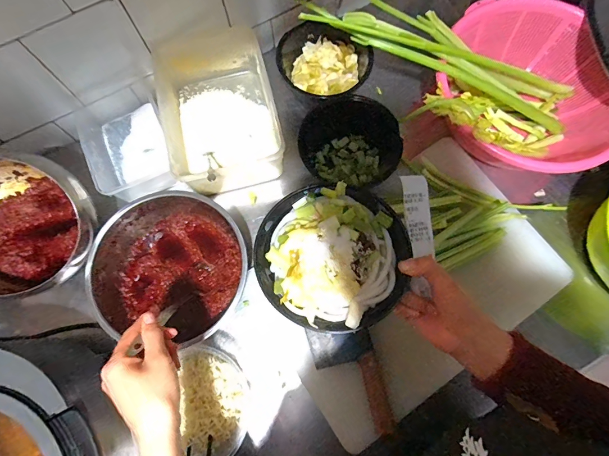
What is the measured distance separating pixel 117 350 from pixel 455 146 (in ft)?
2.044

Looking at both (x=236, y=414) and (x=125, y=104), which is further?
(x=125, y=104)

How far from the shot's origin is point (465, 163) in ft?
2.106

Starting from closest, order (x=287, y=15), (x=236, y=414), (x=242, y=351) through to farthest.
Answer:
(x=236, y=414) < (x=242, y=351) < (x=287, y=15)

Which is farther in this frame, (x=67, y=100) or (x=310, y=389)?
(x=67, y=100)

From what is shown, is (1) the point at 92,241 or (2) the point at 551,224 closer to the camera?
(1) the point at 92,241

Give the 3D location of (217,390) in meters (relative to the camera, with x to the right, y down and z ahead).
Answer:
(-0.129, 0.241, 0.508)

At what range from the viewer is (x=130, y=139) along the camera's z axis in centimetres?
67.7

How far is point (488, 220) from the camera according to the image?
1.972 ft

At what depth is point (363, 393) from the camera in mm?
531

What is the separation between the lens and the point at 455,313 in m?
0.362

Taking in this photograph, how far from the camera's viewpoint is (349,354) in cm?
53.8

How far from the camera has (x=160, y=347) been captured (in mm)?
364

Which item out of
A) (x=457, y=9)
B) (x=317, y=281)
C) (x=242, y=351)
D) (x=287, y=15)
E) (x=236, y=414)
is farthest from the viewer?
(x=457, y=9)

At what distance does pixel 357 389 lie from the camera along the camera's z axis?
53.4cm

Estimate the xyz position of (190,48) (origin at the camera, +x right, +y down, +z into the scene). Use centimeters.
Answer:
(-22.6, -35.4, 67.5)

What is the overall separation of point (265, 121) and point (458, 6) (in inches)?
19.77

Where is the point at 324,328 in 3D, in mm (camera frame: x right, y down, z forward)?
(21, 106, 359)

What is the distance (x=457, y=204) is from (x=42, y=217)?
716mm

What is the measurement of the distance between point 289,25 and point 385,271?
1.792 feet

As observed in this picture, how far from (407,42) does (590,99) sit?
38.7 cm

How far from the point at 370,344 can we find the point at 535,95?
1.837ft

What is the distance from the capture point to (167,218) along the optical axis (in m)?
0.608
